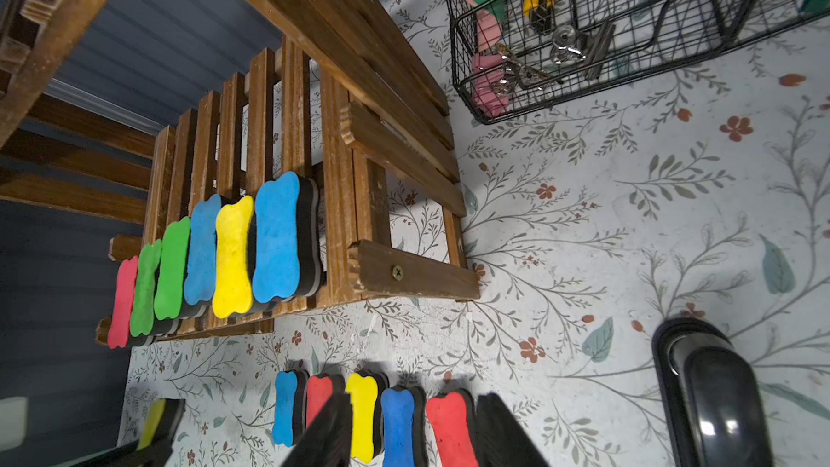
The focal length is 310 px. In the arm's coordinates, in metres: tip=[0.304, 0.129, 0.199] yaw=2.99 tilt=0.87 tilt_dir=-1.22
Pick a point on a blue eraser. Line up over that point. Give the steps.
Blue eraser: at (404, 466)
Going straight down, the gripper lands at: (533, 356)
Offset right in the image ~ -0.113 m
Offset up in the image ~ -0.088 m
Image right, in the arm's axes = (cos(yaw), sin(yaw)) = (cos(2.99), sin(2.99)) = (-0.989, 0.151)
Image up, in the arm's axes = (-sin(yaw), cos(yaw)) = (-0.151, -0.989)
Move = offset right * image right + offset up * image up = -0.113 * (-0.989, 0.151) + (-0.088) * (-0.151, -0.989) = (0.125, 0.070) m
New position = tip + move = (0.304, 0.129) + (0.125, 0.070) = (0.429, 0.199) m
Distance to move = sqrt(0.125**2 + 0.070**2) = 0.143 m
Lined up before moving (within 0.02 m)? 0.143 >= 0.02, so no
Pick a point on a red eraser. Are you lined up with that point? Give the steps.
Red eraser: at (450, 409)
Going straight down, the gripper lands at: (533, 356)
Offset right in the image ~ -0.068 m
Offset up in the image ~ -0.041 m
Image right, in the arm's axes = (cos(yaw), sin(yaw)) = (cos(2.99), sin(2.99)) = (-0.989, 0.151)
Image up, in the arm's axes = (-sin(yaw), cos(yaw)) = (-0.151, -0.989)
Move = offset right * image right + offset up * image up = -0.068 * (-0.989, 0.151) + (-0.041) * (-0.151, -0.989) = (0.073, 0.030) m
New position = tip + move = (0.304, 0.129) + (0.073, 0.030) = (0.377, 0.159) m
Distance to move = sqrt(0.073**2 + 0.030**2) = 0.079 m
Lined up (within 0.02 m)? 0.079 >= 0.02, so no
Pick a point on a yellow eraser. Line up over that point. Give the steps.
Yellow eraser: at (232, 300)
Going straight down, the gripper lands at: (533, 356)
Offset right in the image ~ -0.144 m
Offset up in the image ~ 0.037 m
Image right, in the arm's axes = (cos(yaw), sin(yaw)) = (cos(2.99), sin(2.99)) = (-0.989, 0.151)
Image up, in the arm's axes = (-sin(yaw), cos(yaw)) = (-0.151, -0.989)
Move = offset right * image right + offset up * image up = -0.144 * (-0.989, 0.151) + 0.037 * (-0.151, -0.989) = (0.137, -0.058) m
New position = tip + move = (0.304, 0.129) + (0.137, -0.058) = (0.441, 0.071) m
Distance to move = sqrt(0.137**2 + (-0.058)**2) = 0.149 m
Lined up before moving (within 0.02 m)? 0.149 >= 0.02, so no
